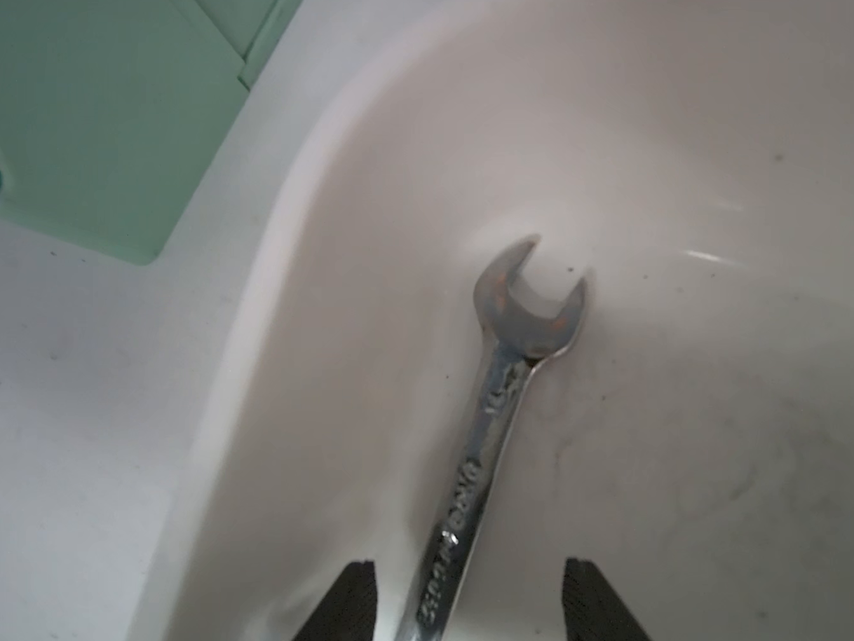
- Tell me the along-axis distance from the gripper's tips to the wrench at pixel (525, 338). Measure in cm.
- 4.1 cm.
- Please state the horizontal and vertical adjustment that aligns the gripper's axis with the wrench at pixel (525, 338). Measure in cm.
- 1.6 cm right, then 3.7 cm up.
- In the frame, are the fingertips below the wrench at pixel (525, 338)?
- Yes.
